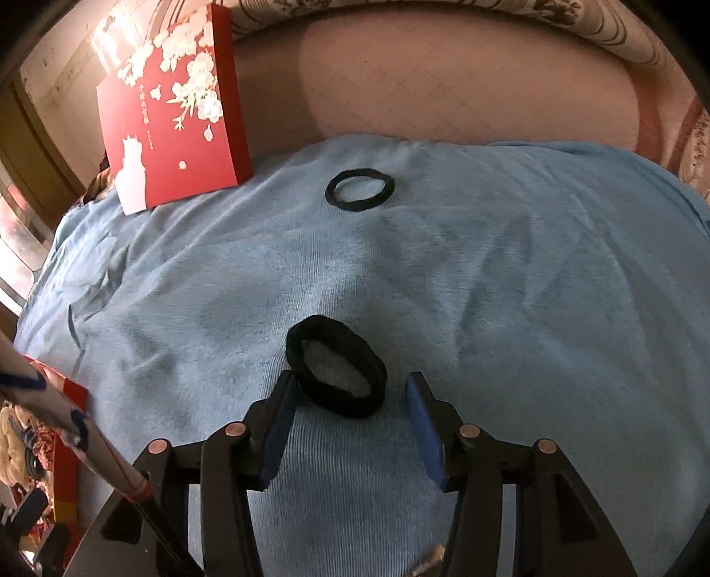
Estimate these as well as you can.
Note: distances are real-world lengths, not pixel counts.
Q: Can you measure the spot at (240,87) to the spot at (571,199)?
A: 39 cm
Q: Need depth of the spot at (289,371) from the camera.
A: 11 cm
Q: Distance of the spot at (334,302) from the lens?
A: 15 cm
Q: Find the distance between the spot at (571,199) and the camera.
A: 16 cm
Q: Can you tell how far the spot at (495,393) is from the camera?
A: 11 cm
